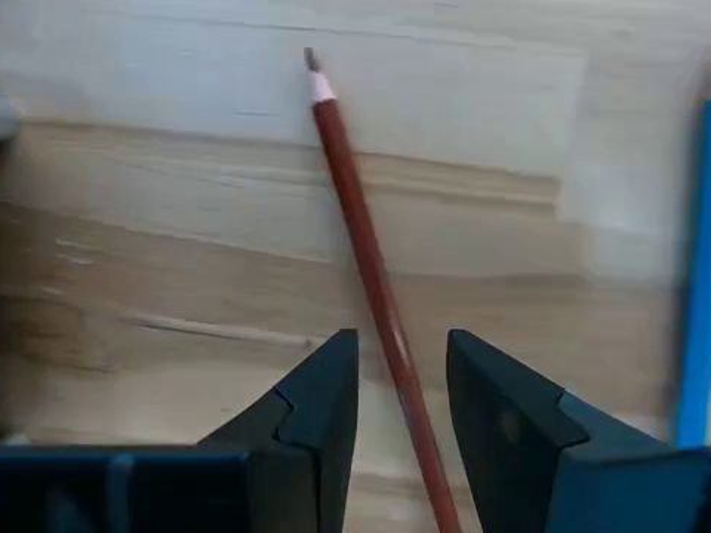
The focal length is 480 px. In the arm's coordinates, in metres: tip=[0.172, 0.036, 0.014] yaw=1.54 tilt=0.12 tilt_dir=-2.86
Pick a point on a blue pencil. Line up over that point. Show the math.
Blue pencil: pixel (707, 222)
Where the gripper would land: (405, 307)
Offset right in the image ≈ 0.080 m
Offset up in the image ≈ 0.027 m
Image right, in the arm's axes = (cos(yaw), sin(yaw)) = (cos(1.54), sin(1.54)) = (0.031, 1.000)
Image up, in the arm's axes = (-sin(yaw), cos(yaw)) = (-1.000, 0.031)
Move = offset right · image right + offset up · image up = 0.080 · (0.031, 1.000) + 0.027 · (-1.000, 0.031) = (-0.025, 0.081) m
Goal = tip + move = (0.172, 0.036) + (-0.025, 0.081) = (0.147, 0.117) m
Length of the move = √((-0.025)² + 0.081²) = 0.085 m
Lined up before moving (within 0.02 m)? 0.085 ≥ 0.02, so no
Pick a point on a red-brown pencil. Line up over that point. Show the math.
Red-brown pencil: pixel (366, 253)
Where the gripper would land: (405, 307)
Offset right in the image ≈ -0.012 m
Offset up in the image ≈ 0.018 m
Image right, in the arm's axes = (cos(yaw), sin(yaw)) = (cos(1.54), sin(1.54)) = (0.031, 1.000)
Image up, in the arm's axes = (-sin(yaw), cos(yaw)) = (-1.000, 0.031)
Move = offset right · image right + offset up · image up = -0.012 · (0.031, 1.000) + 0.018 · (-1.000, 0.031) = (-0.018, -0.011) m
Goal = tip + move = (0.172, 0.036) + (-0.018, -0.011) = (0.154, 0.025) m
Length of the move = √((-0.018)² + (-0.011)²) = 0.021 m
Lined up before moving (within 0.02 m)? 0.021 ≥ 0.02, so no
